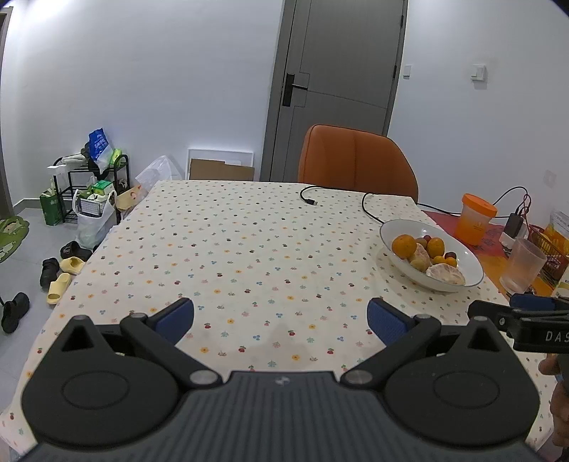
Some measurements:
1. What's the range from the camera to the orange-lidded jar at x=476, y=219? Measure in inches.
20.1 in.
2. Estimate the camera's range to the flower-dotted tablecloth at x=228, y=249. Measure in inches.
15.3 in.
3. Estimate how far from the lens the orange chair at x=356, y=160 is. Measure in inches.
32.9 in.
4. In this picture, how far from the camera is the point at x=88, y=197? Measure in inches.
53.8 in.
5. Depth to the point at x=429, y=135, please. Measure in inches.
51.0 in.
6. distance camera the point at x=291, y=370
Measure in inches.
8.9 in.
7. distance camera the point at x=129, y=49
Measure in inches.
48.7 in.
